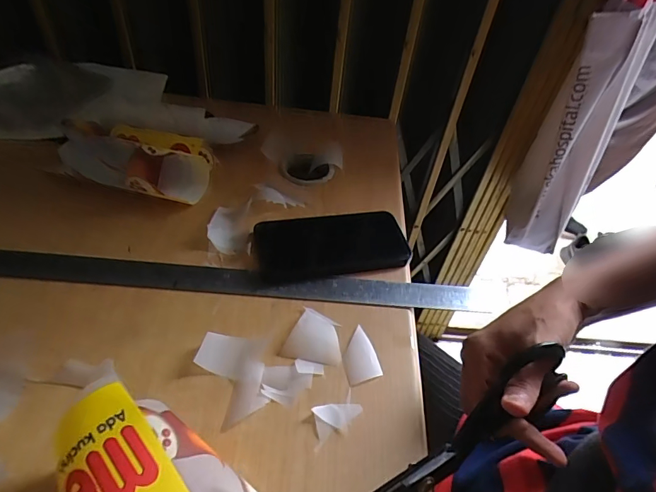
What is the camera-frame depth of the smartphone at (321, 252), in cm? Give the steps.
Edge pixels: (254, 254), (406, 239)
Physical size across the view: about 15.9 cm
Apparent size = sqrt((406 - 254)^2 + (254 - 239)^2) = 153 px
Focal length: about 420 px
Distance from the camera = focal length * physical size / apparent size = 420 * 15.9 / 153 = 43.6 cm
